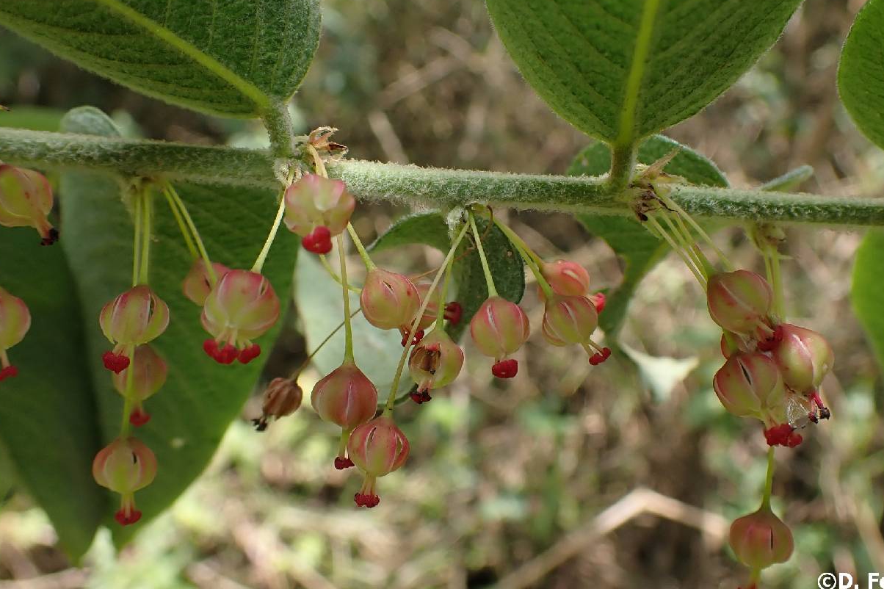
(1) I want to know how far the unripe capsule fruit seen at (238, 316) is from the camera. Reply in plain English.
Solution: I'd say 10.2 cm.
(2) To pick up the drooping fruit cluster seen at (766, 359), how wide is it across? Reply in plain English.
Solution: 1.0 cm
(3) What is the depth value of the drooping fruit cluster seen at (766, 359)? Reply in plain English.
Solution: That's 10.5 cm.
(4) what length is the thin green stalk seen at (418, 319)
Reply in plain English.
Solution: I'd say 1.8 cm.
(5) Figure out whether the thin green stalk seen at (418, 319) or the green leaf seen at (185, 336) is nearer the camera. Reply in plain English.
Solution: It looks like the thin green stalk is nearer.
